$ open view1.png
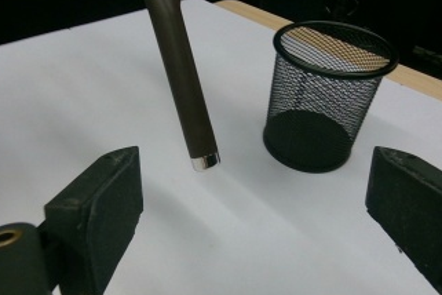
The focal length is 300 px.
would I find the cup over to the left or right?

right

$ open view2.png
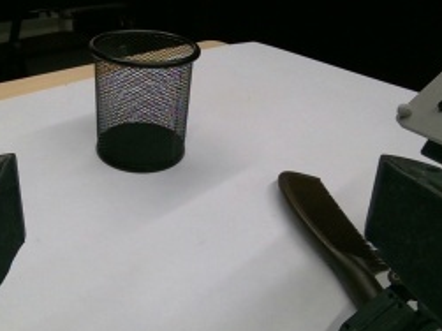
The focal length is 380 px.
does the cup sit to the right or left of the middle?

left

